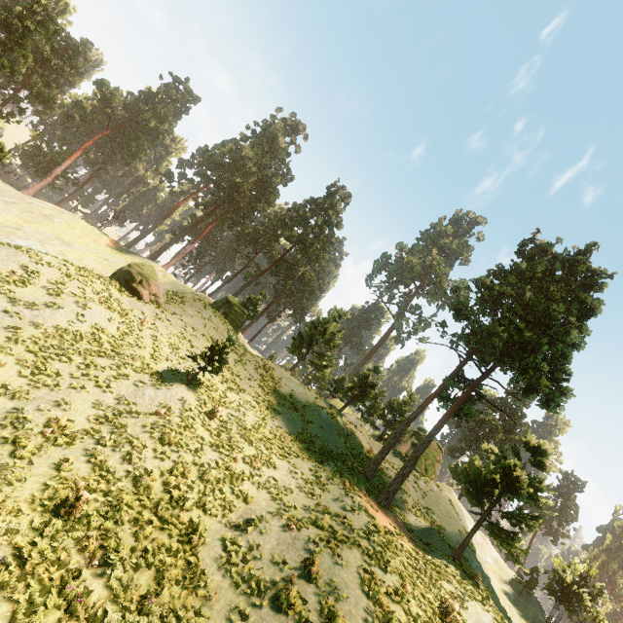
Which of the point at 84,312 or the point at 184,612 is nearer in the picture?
the point at 184,612

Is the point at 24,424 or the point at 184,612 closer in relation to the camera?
the point at 184,612

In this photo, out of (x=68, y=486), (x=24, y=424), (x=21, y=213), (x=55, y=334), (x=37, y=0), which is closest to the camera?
(x=68, y=486)

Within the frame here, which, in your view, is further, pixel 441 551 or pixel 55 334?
pixel 441 551

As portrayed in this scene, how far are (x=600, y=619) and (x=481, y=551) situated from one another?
16134 millimetres

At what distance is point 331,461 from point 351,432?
7.67m

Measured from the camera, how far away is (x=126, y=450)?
11.6 m

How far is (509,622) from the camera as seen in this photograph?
18.4 m

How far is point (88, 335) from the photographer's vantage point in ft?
56.2

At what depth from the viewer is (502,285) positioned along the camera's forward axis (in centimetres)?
2433

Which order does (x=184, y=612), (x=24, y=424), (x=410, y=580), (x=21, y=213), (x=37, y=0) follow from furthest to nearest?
(x=21, y=213), (x=37, y=0), (x=410, y=580), (x=24, y=424), (x=184, y=612)

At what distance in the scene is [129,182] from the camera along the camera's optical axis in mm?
79625

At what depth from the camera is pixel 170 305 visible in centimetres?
2791

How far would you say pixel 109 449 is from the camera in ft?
37.6

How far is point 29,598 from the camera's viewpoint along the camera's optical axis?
6.27 meters

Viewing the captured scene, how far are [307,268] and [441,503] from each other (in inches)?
1796

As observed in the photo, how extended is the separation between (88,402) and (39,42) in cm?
5634

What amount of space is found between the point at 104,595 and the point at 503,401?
202 feet

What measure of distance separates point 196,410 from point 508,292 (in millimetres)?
21834

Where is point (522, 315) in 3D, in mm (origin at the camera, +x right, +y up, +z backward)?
(14863, -309, -21969)

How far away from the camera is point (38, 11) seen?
109 ft

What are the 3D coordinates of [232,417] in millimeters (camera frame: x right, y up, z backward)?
(-4505, -5997, -17688)

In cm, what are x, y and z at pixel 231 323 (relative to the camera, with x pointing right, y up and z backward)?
(-947, -143, -3672)
